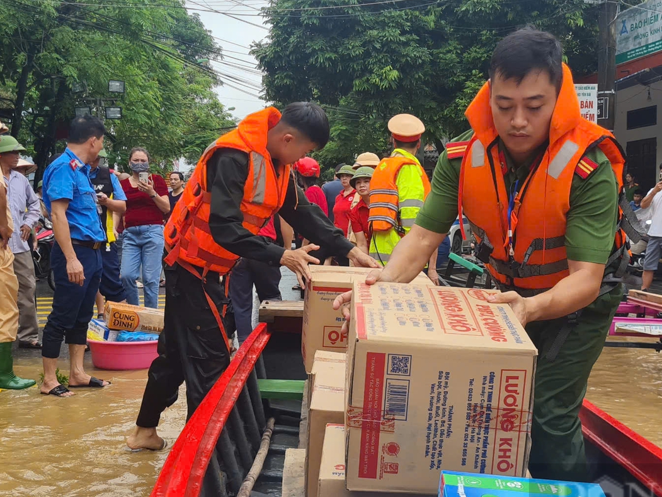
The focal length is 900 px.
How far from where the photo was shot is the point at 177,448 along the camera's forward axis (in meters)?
2.57

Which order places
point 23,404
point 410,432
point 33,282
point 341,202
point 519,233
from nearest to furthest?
point 410,432, point 519,233, point 23,404, point 33,282, point 341,202

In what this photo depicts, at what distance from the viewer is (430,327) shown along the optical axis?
7.20 ft

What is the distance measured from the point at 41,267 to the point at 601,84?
9727 millimetres

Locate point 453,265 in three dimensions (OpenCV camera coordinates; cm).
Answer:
(201, 27, 1458)

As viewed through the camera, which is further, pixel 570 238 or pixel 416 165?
pixel 416 165

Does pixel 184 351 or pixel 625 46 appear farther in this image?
pixel 625 46

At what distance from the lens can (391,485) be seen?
7.09 ft

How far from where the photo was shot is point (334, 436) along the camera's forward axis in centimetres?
266

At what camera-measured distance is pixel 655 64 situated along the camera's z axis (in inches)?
812

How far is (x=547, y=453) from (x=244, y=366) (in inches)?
65.4

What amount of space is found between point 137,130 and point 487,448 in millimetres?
28442

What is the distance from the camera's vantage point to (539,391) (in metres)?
2.64

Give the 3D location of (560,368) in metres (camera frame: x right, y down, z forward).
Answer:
(0.68, 0.36, 2.63)

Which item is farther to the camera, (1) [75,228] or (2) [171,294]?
(1) [75,228]

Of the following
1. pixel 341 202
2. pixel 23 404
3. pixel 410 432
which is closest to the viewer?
pixel 410 432

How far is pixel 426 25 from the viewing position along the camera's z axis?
23.6 meters

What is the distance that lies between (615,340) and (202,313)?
4.51 metres

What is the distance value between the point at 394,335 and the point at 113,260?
6241 millimetres

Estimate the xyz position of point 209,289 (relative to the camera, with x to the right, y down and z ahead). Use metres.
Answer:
(-0.56, 0.19, 4.19)

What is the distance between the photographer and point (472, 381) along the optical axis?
208 cm

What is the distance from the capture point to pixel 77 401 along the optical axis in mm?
6208

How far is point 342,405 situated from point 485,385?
1.06 metres
